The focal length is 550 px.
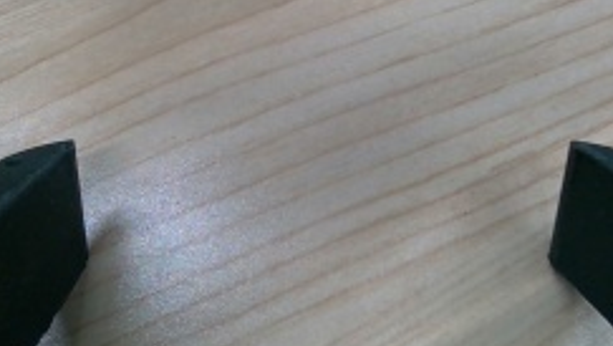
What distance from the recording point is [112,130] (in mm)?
113

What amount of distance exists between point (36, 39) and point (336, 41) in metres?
0.07

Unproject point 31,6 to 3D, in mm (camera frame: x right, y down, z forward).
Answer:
(-66, -40, 125)

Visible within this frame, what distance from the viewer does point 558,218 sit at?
0.309ft

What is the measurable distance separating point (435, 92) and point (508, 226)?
3.2 centimetres

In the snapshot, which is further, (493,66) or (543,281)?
(493,66)

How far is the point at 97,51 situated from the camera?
12.1cm

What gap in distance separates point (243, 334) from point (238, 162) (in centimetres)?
3.4

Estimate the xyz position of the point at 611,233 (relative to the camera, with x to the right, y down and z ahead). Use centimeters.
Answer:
(4.2, 0.8, 8.1)

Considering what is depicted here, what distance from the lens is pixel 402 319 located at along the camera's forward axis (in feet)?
0.33

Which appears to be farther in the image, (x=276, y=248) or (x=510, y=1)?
(x=510, y=1)

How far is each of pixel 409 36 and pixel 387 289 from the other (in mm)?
60

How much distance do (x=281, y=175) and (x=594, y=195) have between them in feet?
0.18

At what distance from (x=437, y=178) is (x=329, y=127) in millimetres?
24

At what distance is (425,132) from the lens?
11.8 cm

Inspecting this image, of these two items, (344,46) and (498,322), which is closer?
(498,322)

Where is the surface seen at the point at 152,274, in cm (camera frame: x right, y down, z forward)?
(-2.9, 1.9, 10.1)

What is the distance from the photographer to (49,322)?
7.7 centimetres

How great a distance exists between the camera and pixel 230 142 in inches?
4.49

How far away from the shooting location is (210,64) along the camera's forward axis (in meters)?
0.12

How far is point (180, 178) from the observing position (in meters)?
0.11
